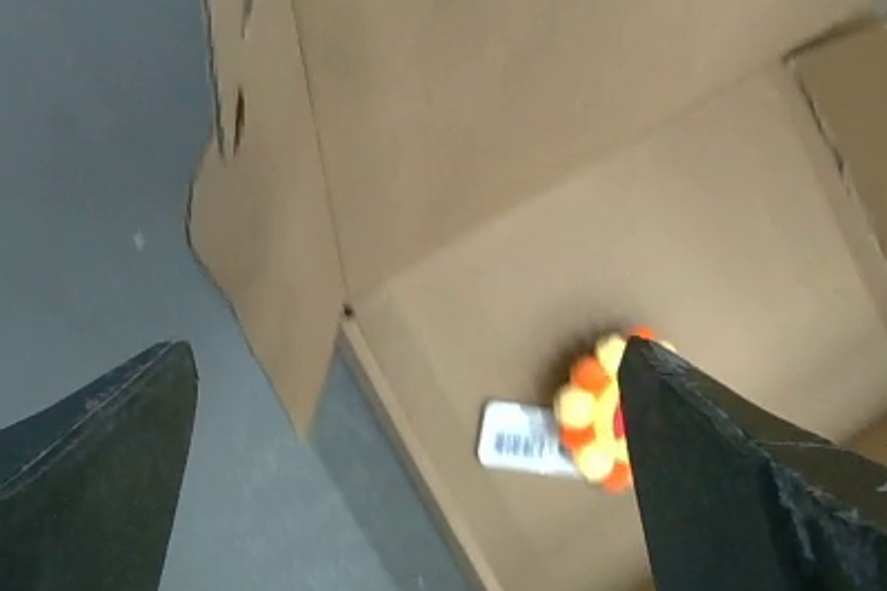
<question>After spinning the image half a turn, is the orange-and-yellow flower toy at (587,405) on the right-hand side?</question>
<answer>no</answer>
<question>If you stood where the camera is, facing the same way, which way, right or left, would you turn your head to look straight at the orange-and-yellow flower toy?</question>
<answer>right</answer>
